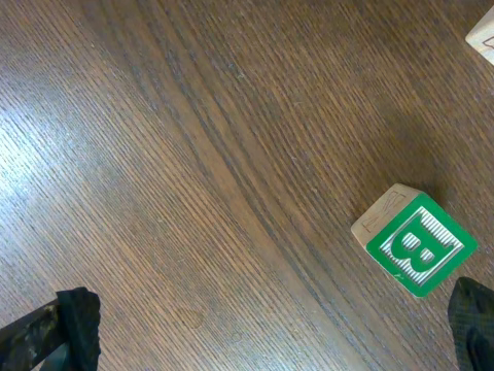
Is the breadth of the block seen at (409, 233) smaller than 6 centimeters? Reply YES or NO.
YES
